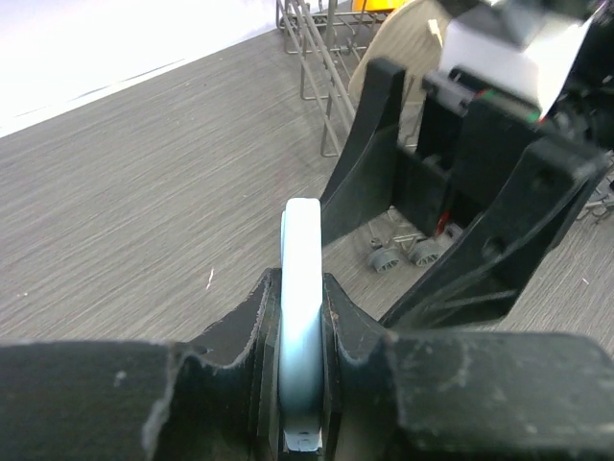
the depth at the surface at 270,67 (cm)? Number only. 59.5
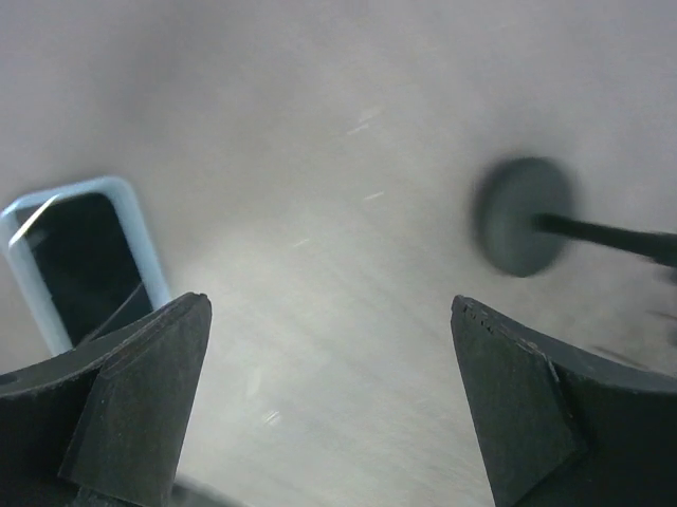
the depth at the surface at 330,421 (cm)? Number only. 37.8
